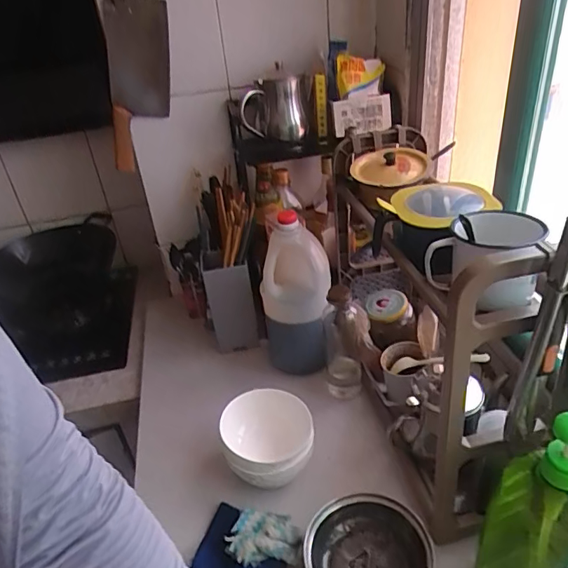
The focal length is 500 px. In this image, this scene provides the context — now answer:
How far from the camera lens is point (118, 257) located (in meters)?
1.373

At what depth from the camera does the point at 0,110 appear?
3.204ft

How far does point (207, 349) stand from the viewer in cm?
100.0

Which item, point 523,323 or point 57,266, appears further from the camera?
point 57,266

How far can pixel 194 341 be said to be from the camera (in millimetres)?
1033

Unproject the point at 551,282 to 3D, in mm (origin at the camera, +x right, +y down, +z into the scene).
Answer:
(219, -1, 406)

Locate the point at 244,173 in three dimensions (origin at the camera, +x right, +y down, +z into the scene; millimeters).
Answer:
(-74, -206, 929)

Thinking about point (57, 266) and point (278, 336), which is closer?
point (278, 336)

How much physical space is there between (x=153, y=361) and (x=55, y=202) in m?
0.505

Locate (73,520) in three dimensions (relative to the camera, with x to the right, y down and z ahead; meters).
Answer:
(-0.136, 0.154, 0.323)

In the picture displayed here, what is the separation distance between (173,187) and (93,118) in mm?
205

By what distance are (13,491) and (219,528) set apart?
46.4 cm

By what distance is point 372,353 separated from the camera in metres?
0.826

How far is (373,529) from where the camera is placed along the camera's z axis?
628mm

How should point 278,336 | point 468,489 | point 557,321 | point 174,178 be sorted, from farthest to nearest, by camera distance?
point 174,178 → point 278,336 → point 468,489 → point 557,321

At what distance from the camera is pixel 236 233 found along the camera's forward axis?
831 millimetres

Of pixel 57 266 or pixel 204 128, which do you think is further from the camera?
pixel 57 266

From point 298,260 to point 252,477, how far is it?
331 mm

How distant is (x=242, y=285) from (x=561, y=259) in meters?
0.576

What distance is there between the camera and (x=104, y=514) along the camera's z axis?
0.333 m

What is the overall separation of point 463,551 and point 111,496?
479 millimetres

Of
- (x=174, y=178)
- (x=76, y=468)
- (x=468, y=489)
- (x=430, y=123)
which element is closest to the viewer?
(x=76, y=468)

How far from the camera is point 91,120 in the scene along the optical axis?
940mm
